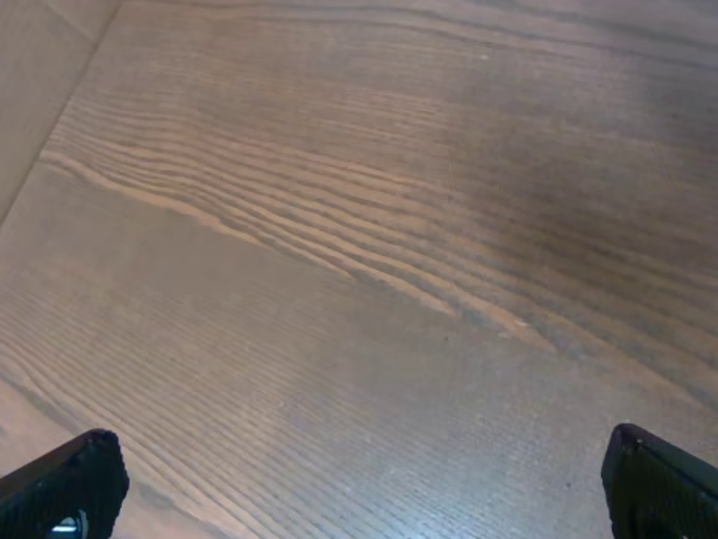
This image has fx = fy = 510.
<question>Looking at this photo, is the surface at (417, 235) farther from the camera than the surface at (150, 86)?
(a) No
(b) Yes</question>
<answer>a</answer>
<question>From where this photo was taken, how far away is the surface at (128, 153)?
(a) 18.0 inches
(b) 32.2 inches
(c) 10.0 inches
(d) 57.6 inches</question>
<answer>a</answer>
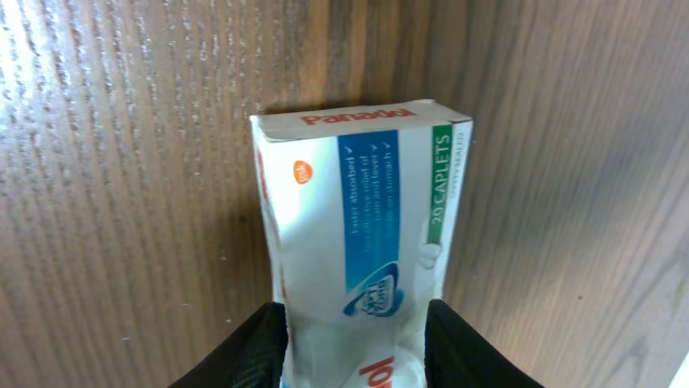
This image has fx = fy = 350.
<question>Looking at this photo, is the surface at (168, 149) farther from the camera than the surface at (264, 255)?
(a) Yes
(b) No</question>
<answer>b</answer>
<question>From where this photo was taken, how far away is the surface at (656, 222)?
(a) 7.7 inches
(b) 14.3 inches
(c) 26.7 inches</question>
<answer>a</answer>
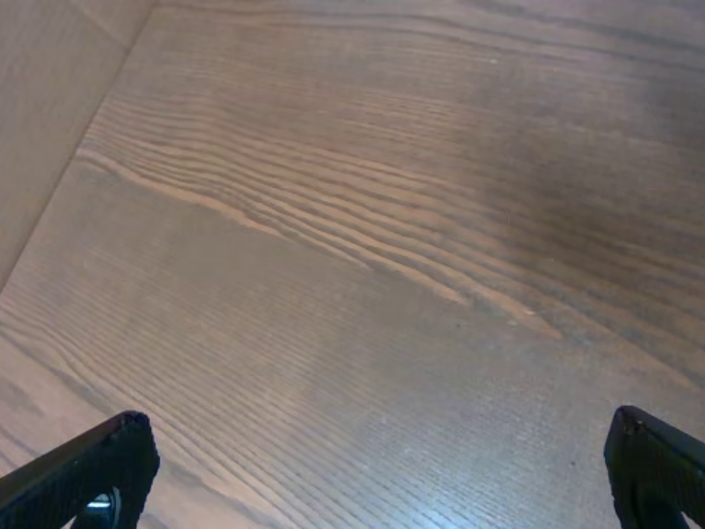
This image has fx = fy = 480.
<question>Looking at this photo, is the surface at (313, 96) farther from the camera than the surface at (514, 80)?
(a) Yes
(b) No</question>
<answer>a</answer>
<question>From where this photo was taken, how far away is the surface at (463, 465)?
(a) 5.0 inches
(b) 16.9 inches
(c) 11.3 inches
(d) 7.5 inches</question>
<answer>c</answer>
